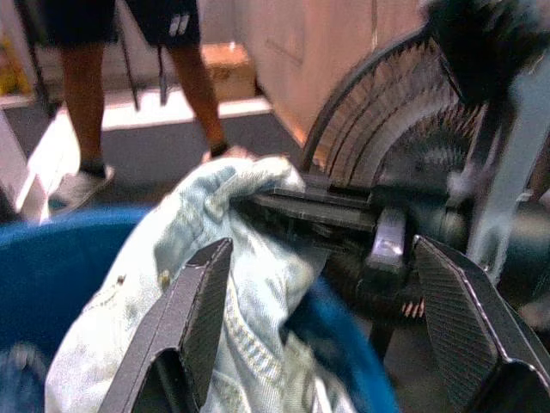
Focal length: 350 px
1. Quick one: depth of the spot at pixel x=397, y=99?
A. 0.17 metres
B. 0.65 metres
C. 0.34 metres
C. 0.34 metres
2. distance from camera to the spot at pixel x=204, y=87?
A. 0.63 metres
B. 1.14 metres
B. 1.14 metres
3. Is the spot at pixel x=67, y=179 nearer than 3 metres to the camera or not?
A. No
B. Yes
B. Yes
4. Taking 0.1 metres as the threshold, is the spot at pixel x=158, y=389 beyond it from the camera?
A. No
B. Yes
A. No
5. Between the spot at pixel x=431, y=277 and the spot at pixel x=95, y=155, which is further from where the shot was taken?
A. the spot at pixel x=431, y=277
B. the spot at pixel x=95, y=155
B. the spot at pixel x=95, y=155
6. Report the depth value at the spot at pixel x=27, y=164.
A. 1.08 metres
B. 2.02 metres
A. 1.08 metres
